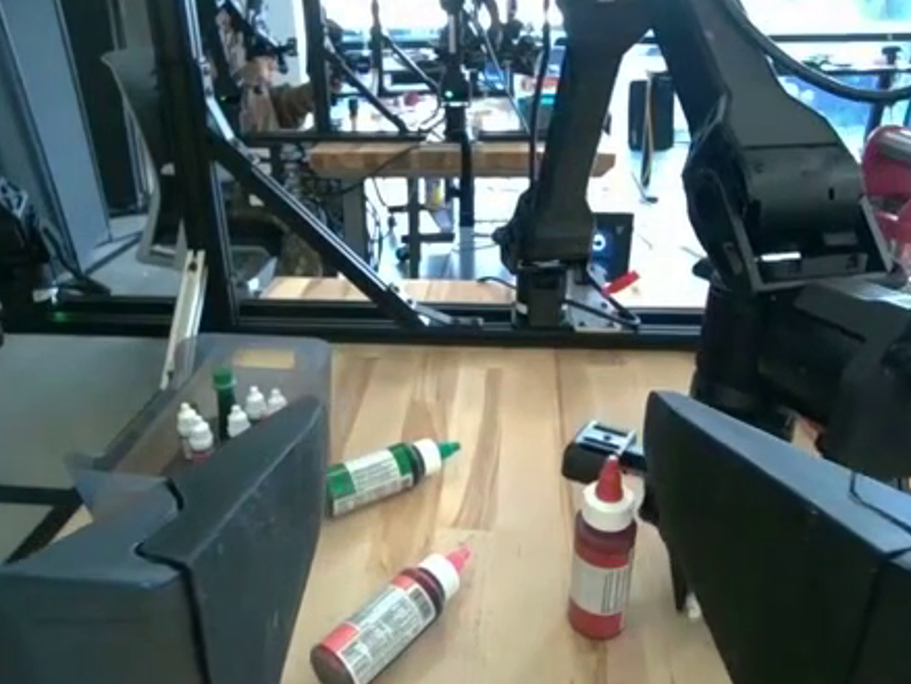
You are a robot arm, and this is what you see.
Q: Determine if the tiny red-capped bottle at (606, 522) is positioned left of the end effector. True or false?
A: false
Q: Find the distance between the tiny red-capped bottle at (606, 522) and the camera. Use centimetres.
A: about 36.6 cm
